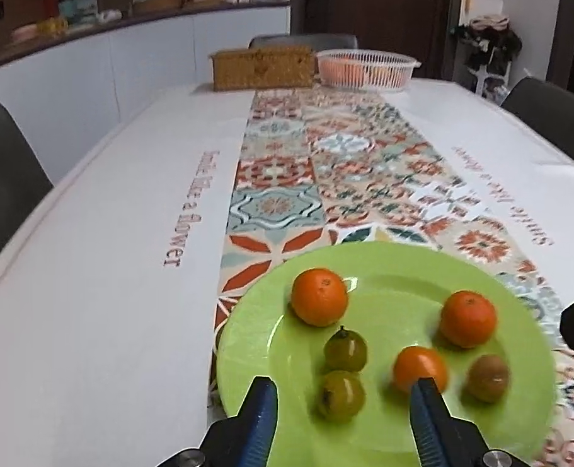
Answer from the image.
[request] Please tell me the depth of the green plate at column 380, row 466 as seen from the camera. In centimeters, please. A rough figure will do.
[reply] roughly 17 centimeters
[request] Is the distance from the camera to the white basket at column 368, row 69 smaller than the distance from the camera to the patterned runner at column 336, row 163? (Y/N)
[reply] N
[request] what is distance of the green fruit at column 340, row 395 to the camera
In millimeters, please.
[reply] roughly 190 millimeters
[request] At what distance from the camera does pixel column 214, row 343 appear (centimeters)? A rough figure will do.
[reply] roughly 26 centimeters
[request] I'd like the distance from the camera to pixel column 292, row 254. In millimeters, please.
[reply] roughly 342 millimeters
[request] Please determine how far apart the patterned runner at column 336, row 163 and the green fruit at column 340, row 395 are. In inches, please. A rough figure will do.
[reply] roughly 14 inches
